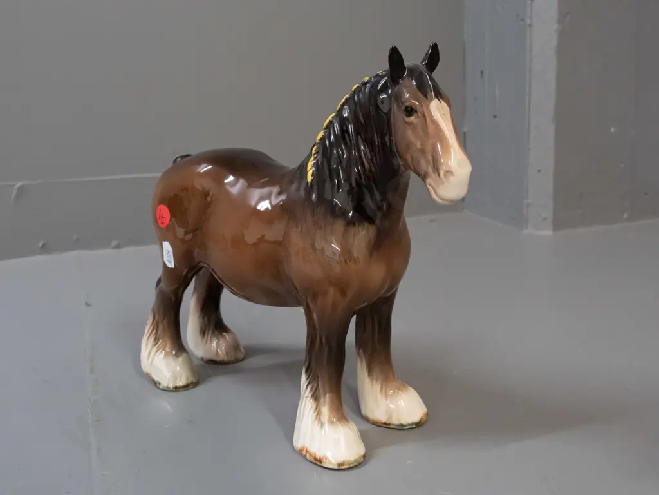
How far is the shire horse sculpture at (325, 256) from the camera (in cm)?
43.7
